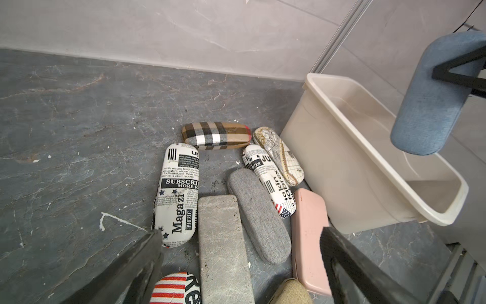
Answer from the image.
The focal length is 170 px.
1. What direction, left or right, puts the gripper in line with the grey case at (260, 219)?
Right.
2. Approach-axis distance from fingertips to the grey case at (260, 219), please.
5.6 in.
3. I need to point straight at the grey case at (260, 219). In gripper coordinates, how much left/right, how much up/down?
Right 1.2 in and down 5.8 in.
